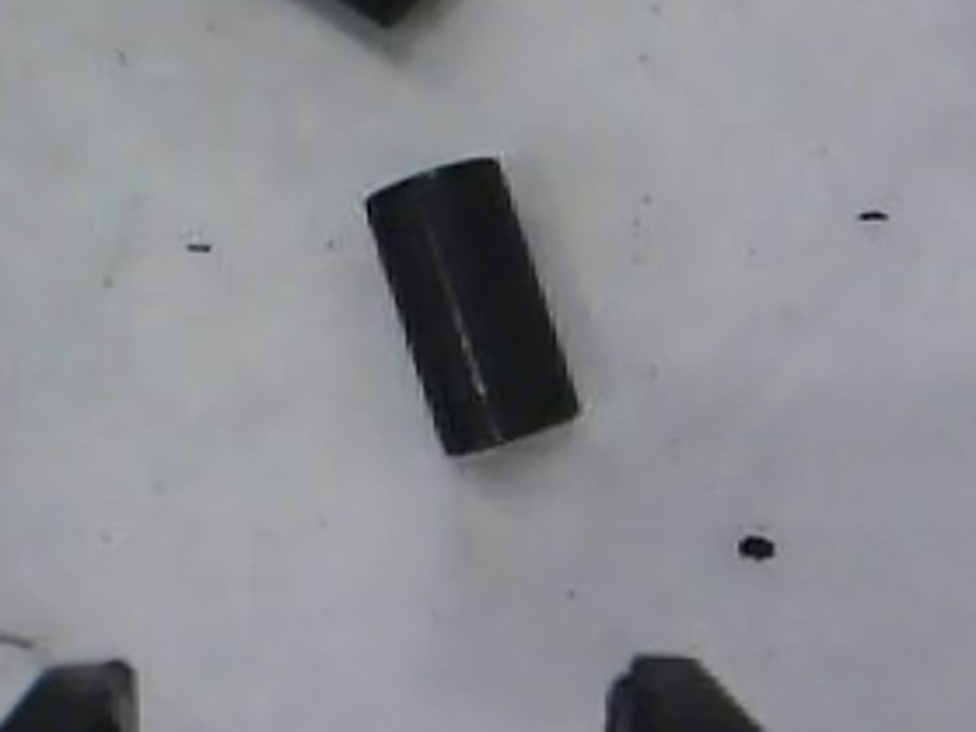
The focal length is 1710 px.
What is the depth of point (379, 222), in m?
0.21
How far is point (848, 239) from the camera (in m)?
0.22
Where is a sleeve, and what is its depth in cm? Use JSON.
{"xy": [474, 299], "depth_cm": 20.9}
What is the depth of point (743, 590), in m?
0.22
